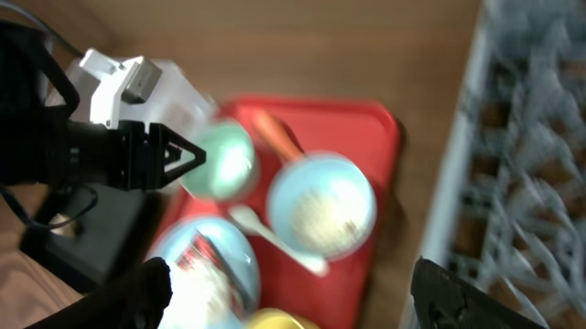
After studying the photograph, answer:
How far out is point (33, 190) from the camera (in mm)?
671

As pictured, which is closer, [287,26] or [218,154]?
[218,154]

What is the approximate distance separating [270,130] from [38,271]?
52.3 cm

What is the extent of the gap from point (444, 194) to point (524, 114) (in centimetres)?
17.1

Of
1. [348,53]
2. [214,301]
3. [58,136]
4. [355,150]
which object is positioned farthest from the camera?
[348,53]

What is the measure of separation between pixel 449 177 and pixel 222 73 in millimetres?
459

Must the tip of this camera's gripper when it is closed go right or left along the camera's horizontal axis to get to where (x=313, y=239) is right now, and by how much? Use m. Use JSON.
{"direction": "right", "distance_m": 0.028}

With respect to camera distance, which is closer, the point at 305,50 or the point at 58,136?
the point at 58,136

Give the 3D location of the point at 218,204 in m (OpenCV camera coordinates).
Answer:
(-0.107, 0.061, 0.444)

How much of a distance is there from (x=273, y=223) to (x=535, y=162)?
0.917 feet

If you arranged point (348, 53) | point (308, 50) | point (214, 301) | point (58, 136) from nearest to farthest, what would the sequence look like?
point (58, 136)
point (214, 301)
point (348, 53)
point (308, 50)

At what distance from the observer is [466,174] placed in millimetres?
322

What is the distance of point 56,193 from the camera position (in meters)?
0.579

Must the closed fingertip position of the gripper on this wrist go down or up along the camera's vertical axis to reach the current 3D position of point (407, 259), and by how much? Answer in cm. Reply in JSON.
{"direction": "down", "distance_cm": 6.8}

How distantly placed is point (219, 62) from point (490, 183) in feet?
1.646

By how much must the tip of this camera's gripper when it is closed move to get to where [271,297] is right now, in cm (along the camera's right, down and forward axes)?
(-2.2, 12.6, 26.2)

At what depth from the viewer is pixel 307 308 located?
336 mm

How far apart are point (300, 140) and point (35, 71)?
0.981 feet

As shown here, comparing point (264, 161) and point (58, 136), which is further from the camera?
point (264, 161)

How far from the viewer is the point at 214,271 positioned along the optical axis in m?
0.368

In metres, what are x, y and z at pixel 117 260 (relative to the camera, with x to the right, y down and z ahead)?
(-0.254, 0.142, 0.435)

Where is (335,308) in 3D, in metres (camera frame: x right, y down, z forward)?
(0.050, 0.159, 0.324)

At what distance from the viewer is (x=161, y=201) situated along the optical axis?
1.622 ft

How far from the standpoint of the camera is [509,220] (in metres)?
0.284

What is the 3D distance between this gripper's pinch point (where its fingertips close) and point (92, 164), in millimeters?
243

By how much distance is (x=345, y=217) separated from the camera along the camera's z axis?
34.8 cm

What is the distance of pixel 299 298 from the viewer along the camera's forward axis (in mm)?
343
